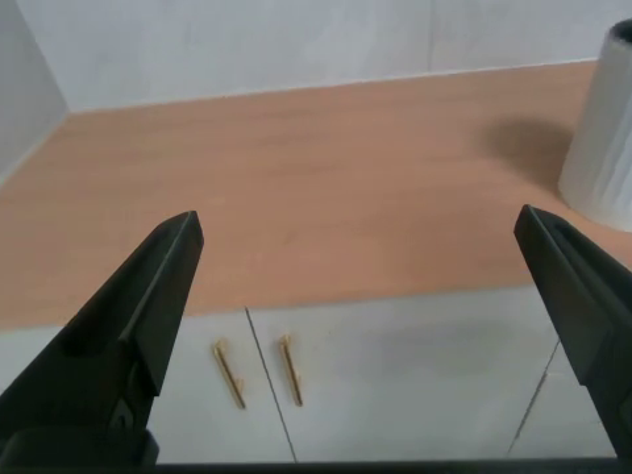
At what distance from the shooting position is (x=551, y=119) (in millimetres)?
671

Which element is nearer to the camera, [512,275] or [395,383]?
[512,275]

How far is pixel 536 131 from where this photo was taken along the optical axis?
645 mm

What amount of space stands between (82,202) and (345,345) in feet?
1.384

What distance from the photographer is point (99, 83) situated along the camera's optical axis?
86.6 cm

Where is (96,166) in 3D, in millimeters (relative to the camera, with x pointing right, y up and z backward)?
(-351, 112, -696)

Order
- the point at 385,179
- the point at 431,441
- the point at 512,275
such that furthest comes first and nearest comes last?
the point at 431,441 → the point at 385,179 → the point at 512,275

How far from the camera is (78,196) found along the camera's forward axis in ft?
2.065

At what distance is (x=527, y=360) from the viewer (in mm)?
558

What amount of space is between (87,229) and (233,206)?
0.190 meters

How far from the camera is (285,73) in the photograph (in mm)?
857

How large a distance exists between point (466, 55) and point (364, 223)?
1.726 feet

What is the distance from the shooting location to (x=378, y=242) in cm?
48.1

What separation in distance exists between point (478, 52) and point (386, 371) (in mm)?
642

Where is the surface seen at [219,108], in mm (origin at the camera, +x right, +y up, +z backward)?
(-186, 245, -830)

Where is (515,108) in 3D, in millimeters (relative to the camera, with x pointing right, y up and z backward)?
(333, 215, -713)

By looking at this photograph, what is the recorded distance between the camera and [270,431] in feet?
2.284

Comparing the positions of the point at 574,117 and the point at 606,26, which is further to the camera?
the point at 606,26

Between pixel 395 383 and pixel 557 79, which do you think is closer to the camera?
pixel 395 383

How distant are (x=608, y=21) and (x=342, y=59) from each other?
504 millimetres

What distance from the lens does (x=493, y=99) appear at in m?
0.750

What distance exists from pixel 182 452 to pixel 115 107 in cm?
68.2

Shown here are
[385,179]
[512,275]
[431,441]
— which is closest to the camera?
[512,275]
